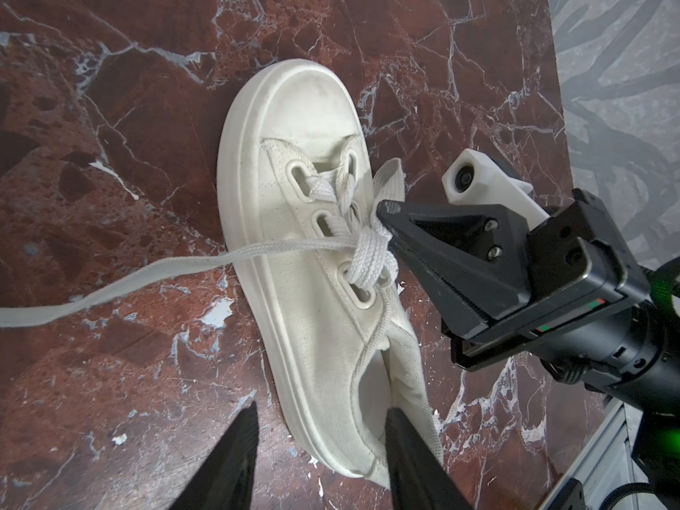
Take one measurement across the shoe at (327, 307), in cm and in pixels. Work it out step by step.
Real span: about 23.1 cm
Opposite edges: (292, 59), (351, 476)
Span in pixels = sqrt((351 - 292)^2 + (476 - 59)^2) = 421 px
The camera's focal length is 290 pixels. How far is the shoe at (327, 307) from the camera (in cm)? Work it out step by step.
Depth = focal length * real span / span in pixels = 290 * 23.1 / 421 = 15.9 cm
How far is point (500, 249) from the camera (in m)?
0.150
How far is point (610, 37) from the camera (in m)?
0.451
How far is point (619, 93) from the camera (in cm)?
45.6
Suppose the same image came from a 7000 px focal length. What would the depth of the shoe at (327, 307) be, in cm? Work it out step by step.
Depth = focal length * real span / span in pixels = 7000 * 23.1 / 421 = 384.1 cm
